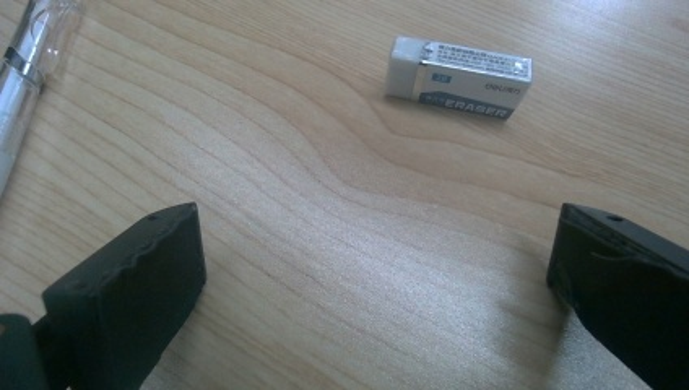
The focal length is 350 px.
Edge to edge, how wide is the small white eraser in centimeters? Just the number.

2.0

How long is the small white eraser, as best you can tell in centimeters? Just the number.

4.3

